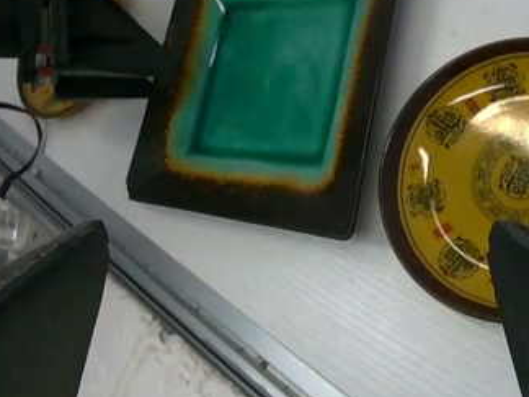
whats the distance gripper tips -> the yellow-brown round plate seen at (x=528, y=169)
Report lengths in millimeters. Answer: 225
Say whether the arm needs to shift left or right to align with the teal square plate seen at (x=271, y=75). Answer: left
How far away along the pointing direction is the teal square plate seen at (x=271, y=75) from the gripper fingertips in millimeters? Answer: 251
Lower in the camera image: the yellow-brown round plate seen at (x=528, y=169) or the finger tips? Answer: the finger tips
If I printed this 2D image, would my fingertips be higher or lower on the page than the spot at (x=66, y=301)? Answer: higher
